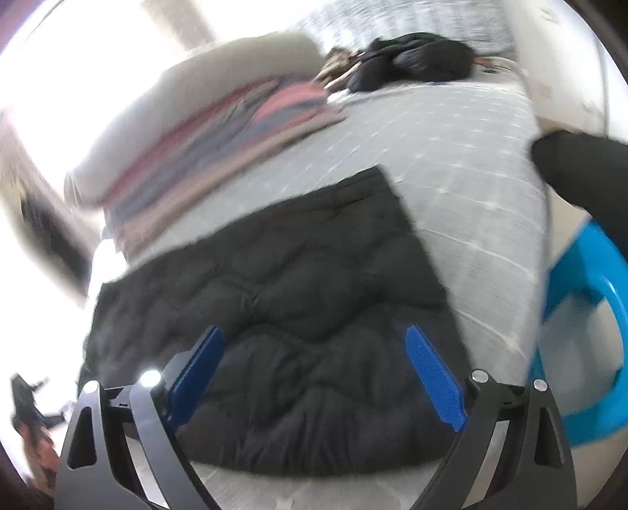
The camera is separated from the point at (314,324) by 0.184 m.
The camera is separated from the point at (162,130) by 0.524 m.
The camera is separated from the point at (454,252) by 0.205 m.
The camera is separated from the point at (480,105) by 0.395 m.
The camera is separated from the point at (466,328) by 0.158 m.
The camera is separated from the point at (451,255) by 0.205 m.
